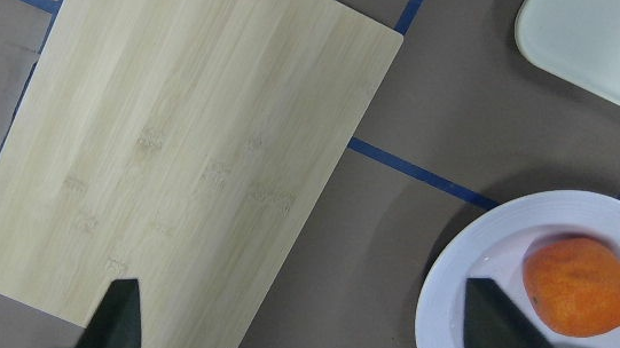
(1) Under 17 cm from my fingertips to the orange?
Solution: no
